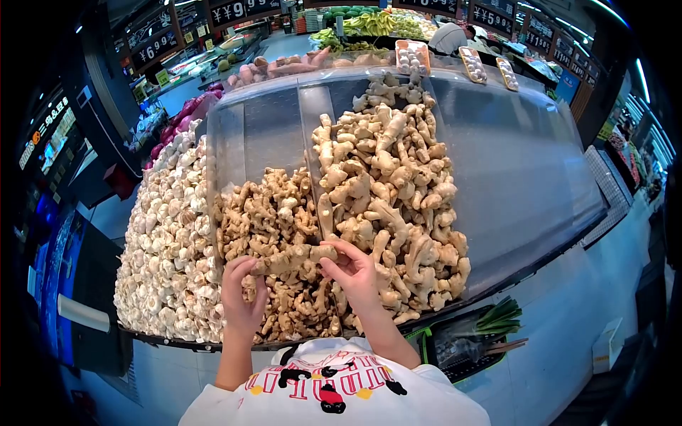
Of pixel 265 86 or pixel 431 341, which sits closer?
pixel 265 86

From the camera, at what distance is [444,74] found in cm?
69.9

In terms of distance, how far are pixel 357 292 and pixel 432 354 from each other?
906 mm

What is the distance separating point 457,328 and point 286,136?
1.323m

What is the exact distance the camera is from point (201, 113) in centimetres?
63.7

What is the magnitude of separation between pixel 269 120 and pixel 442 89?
0.625m

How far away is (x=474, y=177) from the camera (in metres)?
0.661

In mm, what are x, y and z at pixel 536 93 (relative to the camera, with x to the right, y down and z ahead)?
(1116, -722, 776)

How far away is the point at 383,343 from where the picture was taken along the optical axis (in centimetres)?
34.1

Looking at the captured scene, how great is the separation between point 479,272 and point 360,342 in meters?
0.474

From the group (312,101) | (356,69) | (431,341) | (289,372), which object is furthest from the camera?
(431,341)

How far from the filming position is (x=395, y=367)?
0.310 metres

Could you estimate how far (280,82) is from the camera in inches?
25.15

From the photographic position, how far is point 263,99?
0.600 m

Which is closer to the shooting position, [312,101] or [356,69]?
[312,101]

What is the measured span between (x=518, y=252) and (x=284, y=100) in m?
0.996

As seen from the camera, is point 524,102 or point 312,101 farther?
point 524,102

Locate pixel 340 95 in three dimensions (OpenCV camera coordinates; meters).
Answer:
(-0.028, -0.382, 0.628)

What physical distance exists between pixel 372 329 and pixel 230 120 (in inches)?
27.75

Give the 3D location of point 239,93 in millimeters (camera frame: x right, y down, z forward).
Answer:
(-388, -427, 615)

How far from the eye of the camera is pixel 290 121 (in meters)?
0.627

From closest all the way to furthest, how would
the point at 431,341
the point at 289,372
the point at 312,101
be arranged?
the point at 289,372 < the point at 312,101 < the point at 431,341

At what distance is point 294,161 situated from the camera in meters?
0.631
